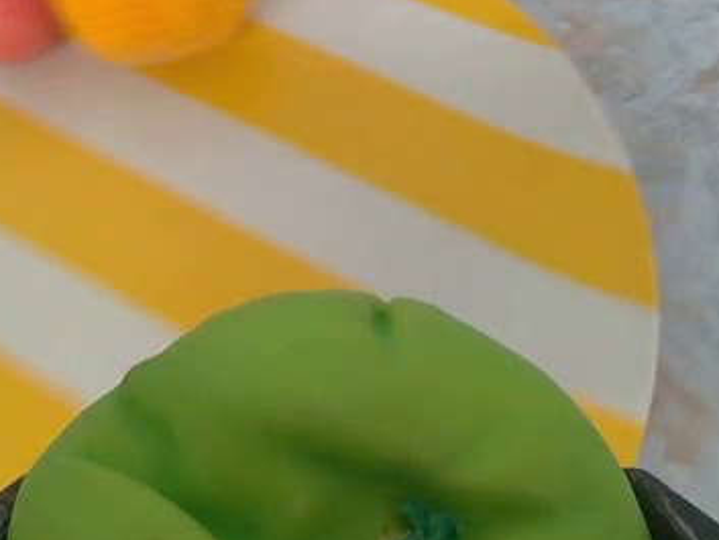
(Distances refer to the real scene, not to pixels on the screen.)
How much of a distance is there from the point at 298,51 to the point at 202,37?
38 mm

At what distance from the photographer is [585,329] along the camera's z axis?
215 mm

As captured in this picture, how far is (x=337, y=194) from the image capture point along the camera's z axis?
0.230 metres

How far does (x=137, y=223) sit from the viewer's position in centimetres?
22.6

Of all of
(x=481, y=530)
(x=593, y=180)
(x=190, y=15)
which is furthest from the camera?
(x=593, y=180)

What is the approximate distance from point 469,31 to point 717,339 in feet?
0.376

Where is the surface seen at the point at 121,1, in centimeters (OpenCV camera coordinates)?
(-6.1, -6.9, 19.7)

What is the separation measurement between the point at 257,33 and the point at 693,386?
16.4cm

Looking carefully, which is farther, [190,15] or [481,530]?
[190,15]

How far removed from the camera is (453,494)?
0.231 ft

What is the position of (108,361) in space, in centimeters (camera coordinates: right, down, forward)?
(-6.8, 2.5, 21.3)

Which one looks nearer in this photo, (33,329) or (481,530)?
(481,530)

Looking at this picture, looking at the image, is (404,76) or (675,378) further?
(404,76)

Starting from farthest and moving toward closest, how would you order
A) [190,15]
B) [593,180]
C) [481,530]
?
[593,180]
[190,15]
[481,530]

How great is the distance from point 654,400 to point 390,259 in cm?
8.0

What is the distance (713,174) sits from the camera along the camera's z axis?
0.791 ft

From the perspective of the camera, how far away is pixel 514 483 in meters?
0.071

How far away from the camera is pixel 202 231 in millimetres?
226

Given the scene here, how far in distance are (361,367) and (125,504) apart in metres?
0.023

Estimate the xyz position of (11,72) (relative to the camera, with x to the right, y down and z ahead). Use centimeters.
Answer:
(-10.9, -6.2, 24.1)

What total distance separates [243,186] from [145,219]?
3.0 centimetres

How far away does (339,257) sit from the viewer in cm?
22.4

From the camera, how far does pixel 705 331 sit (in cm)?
22.5
